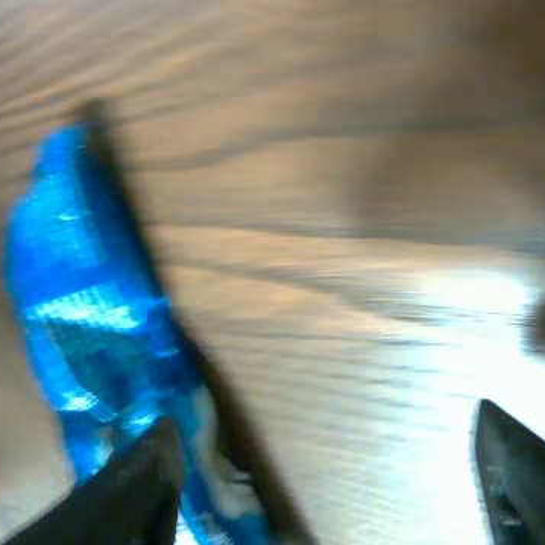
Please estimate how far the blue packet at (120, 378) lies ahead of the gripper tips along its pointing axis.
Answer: About 6.2 centimetres
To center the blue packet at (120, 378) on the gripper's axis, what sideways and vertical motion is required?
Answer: Left 6.5 centimetres, down 3.0 centimetres
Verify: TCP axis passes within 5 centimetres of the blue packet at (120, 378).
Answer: No
